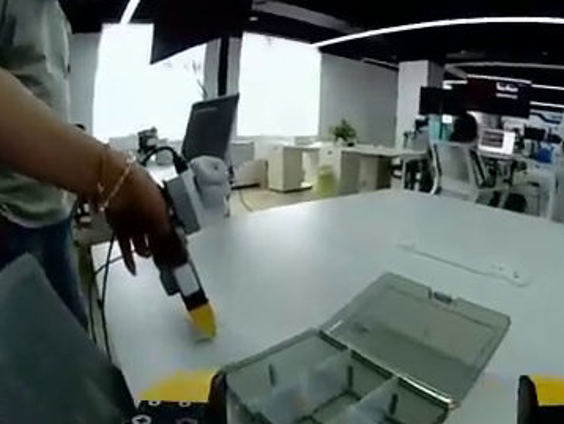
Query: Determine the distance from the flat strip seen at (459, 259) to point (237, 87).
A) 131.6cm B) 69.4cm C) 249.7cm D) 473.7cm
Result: D
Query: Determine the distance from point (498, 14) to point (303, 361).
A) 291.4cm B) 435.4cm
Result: B
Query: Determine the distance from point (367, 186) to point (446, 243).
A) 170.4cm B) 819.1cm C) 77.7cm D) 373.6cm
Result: D
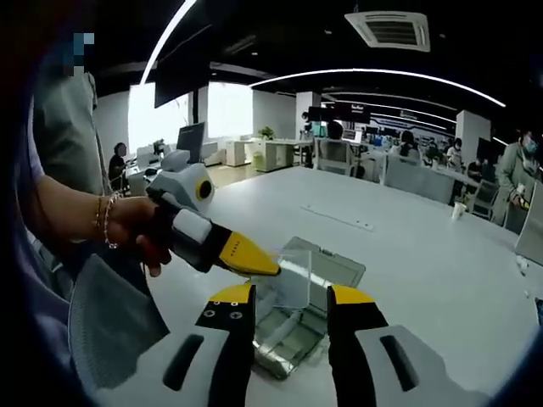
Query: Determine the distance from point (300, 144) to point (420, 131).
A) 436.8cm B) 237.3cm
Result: A
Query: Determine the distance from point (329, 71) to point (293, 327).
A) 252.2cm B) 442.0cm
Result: B
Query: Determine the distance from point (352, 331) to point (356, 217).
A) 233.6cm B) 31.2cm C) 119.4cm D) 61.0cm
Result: D
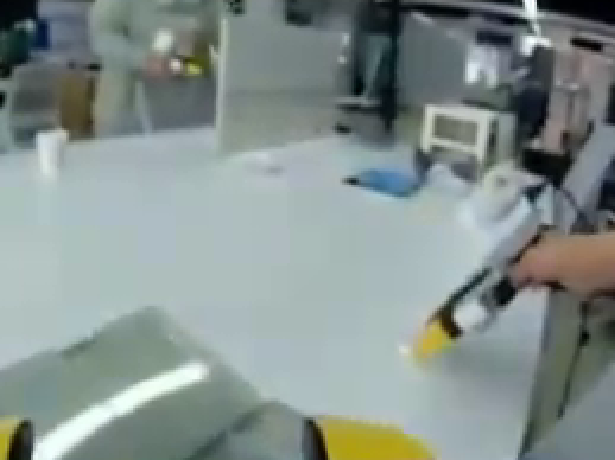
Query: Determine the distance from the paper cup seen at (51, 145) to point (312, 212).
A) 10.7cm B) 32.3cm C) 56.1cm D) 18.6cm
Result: C
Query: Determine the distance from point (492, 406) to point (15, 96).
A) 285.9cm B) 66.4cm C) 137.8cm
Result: A
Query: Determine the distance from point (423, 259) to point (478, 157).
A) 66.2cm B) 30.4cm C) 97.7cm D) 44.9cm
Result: A
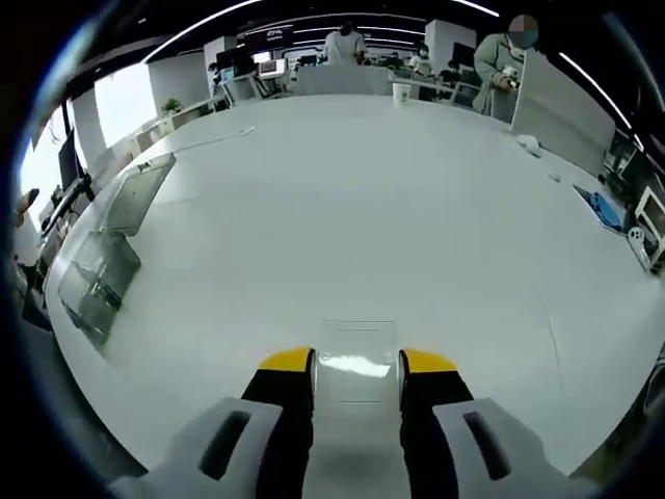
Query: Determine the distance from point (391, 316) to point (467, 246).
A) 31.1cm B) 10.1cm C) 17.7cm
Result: B
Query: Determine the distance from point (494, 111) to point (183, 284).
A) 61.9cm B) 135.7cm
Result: B
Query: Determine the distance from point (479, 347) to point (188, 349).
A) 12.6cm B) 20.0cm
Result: B
